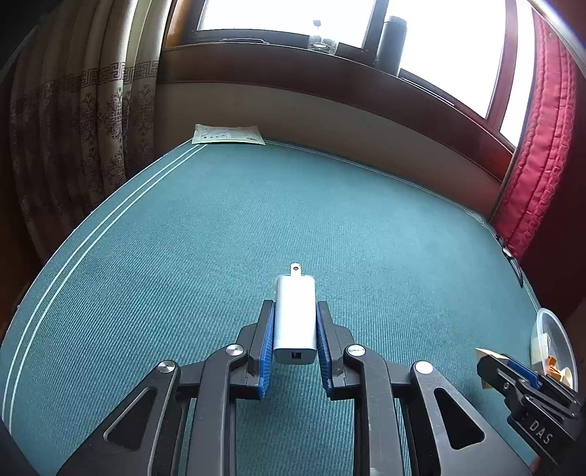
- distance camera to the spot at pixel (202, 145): 0.363 metres.
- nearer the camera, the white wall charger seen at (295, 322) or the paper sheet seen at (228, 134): The white wall charger.
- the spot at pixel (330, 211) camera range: 0.277 metres.
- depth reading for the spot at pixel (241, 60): 0.387 metres.
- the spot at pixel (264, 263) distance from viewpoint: 0.191 metres.
